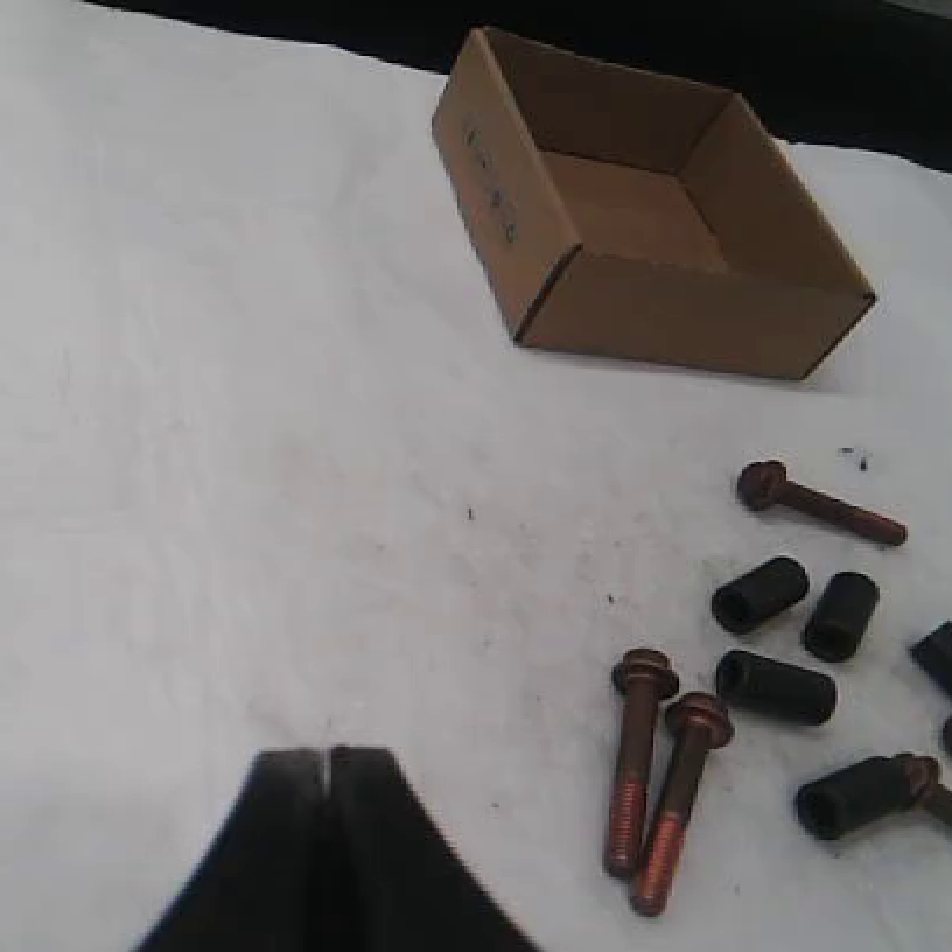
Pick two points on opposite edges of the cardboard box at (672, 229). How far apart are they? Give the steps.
Physical size ≈ 18.1 cm
Edge pixels: (449, 171), (867, 280)
Size in pixels = √((867 - 449)² + (280 - 171)²) = 432 px
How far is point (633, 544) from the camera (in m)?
0.41
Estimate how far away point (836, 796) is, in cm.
34.1
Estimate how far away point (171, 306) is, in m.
0.41
